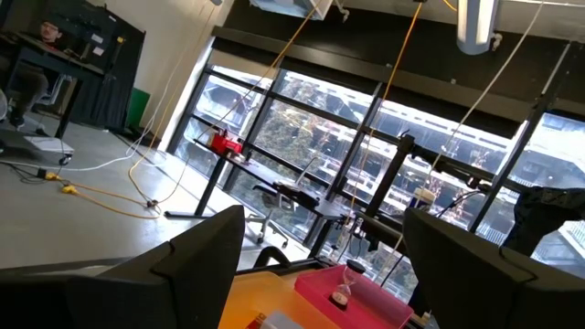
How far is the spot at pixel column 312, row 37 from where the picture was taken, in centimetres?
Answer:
About 396.4 centimetres.
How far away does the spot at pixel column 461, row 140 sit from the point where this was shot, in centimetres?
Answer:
Somewhere near 317.4 centimetres.
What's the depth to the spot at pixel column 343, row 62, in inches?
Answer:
Looks like 145.6 inches.
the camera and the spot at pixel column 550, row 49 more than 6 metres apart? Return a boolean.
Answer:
false
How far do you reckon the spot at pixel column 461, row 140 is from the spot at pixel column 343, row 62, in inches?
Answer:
Estimated: 65.0 inches.
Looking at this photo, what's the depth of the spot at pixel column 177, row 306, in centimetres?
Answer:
6.1 centimetres or so.
